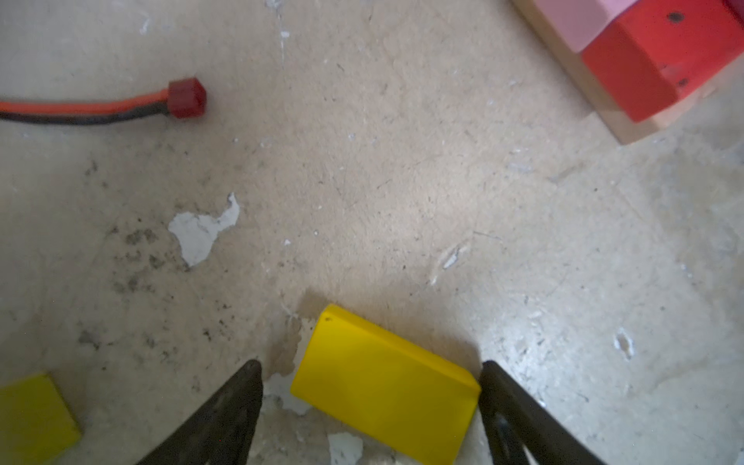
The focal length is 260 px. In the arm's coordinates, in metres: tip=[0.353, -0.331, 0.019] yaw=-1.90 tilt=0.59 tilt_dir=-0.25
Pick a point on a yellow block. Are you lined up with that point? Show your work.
Yellow block: at (370, 378)
Going straight down, the gripper lands at: (368, 380)
Offset right in the picture ≈ 0.001 m
Offset up in the picture ≈ 0.003 m
Picture right, in the arm's axes = (cos(yaw), sin(yaw)) = (cos(-1.90), sin(-1.90)) = (-0.323, -0.946)
Picture up, in the arm's axes = (-sin(yaw), cos(yaw)) = (0.946, -0.323)
Move = offset right × picture right + offset up × picture up = 0.001 × (-0.323, -0.946) + 0.003 × (0.946, -0.323) = (0.003, -0.002) m
Target = tip + move = (0.353, -0.331) + (0.003, -0.002) = (0.356, -0.333) m
Length of the move = √(0.003² + (-0.002)²) = 0.004 m
Lined up (within 0.02 m)? 0.004 < 0.02, so yes
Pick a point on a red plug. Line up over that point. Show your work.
Red plug: at (187, 94)
Going straight down, the gripper lands at: (368, 380)
Offset right in the picture ≈ -0.070 m
Offset up in the picture ≈ 0.101 m
Picture right, in the arm's axes = (cos(yaw), sin(yaw)) = (cos(-1.90), sin(-1.90)) = (-0.323, -0.946)
Picture up, in the arm's axes = (-sin(yaw), cos(yaw)) = (0.946, -0.323)
Move = offset right × picture right + offset up × picture up = -0.070 × (-0.323, -0.946) + 0.101 × (0.946, -0.323) = (0.118, 0.034) m
Target = tip + move = (0.353, -0.331) + (0.118, 0.034) = (0.471, -0.297) m
Length of the move = √(0.118² + 0.034²) = 0.123 m
Lined up before the move (within 0.02 m)? 0.123 ≥ 0.02, so no
